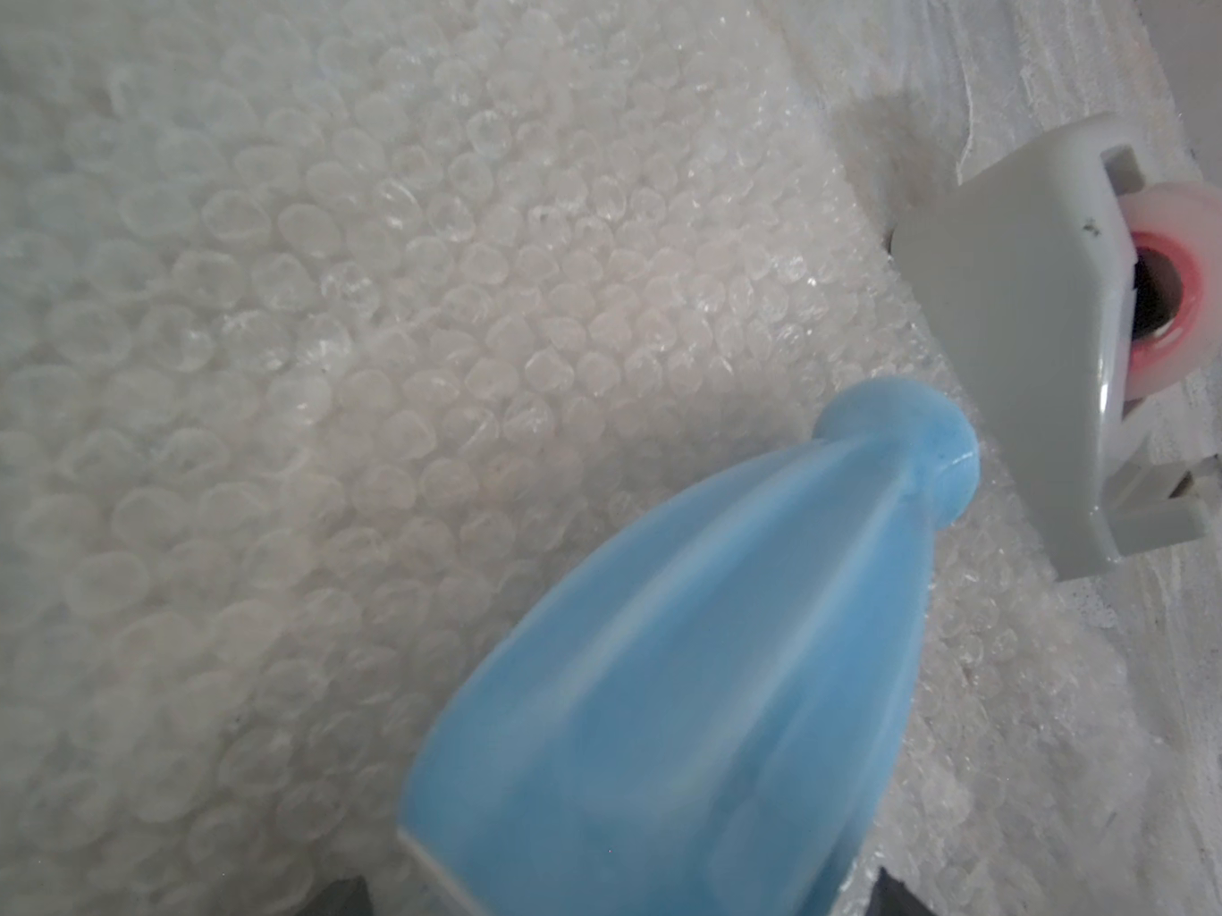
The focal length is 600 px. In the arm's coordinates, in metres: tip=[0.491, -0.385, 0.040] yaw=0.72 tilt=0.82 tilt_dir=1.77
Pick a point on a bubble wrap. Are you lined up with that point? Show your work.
Bubble wrap: pixel (251, 365)
Spot straight below the gripper: (583, 856)
Gap right in the image ≈ -0.060 m
Gap up in the image ≈ 0.077 m
Image right, in the arm's axes = (cos(yaw), sin(yaw)) = (cos(0.72), sin(0.72)) = (0.752, 0.659)
Image up, in the arm's axes = (-sin(yaw), cos(yaw)) = (-0.659, 0.752)
Move = gap right × image right + gap up × image up = -0.060 × (0.752, 0.659) + 0.077 × (-0.659, 0.752) = (-0.096, 0.018) m
Target = tip + move = (0.491, -0.385) + (-0.096, 0.018) = (0.395, -0.367) m
Distance to move = √((-0.096)² + 0.018²) = 0.098 m
Lined up (within 0.02 m)? 0.098 ≥ 0.02, so no
